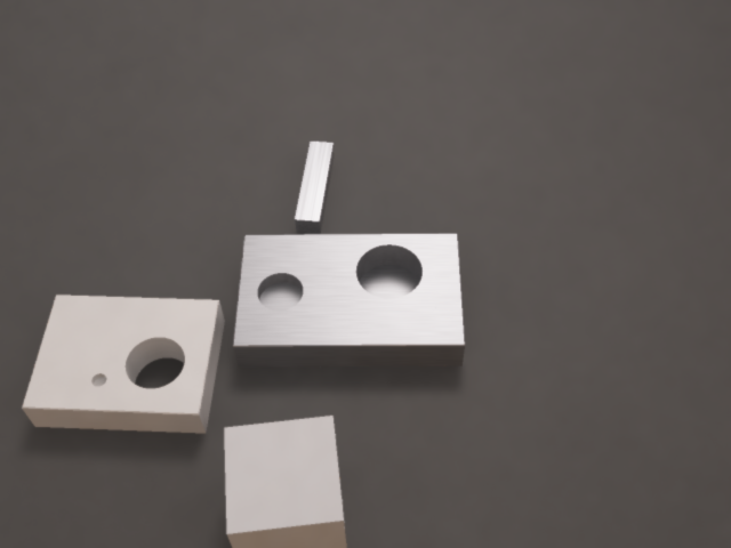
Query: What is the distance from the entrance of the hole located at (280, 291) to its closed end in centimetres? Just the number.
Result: 0.9
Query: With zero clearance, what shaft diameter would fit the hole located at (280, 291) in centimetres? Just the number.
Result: 2.4
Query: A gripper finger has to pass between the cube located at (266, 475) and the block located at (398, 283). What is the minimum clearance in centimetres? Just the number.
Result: 5.2
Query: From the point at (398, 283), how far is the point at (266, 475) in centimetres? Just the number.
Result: 15.1
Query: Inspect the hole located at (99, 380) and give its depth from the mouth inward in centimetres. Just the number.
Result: 0.4
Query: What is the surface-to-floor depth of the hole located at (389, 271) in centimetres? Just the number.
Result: 1.9
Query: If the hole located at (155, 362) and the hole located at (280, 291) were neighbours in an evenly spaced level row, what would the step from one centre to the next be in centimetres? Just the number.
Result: 7.3
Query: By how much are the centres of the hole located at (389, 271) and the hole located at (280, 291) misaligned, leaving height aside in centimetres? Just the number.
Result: 5.9
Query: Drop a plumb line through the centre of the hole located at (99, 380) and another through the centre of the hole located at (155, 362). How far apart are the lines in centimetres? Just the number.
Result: 2.8
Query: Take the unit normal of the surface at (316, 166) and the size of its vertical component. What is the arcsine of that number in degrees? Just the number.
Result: 90
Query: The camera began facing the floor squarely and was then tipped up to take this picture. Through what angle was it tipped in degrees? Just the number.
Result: 36
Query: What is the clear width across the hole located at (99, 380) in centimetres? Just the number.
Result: 0.7
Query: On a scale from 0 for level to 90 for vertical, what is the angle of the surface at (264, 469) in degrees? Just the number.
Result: 0
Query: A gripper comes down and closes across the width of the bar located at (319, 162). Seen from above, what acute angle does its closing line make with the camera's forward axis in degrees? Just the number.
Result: 84
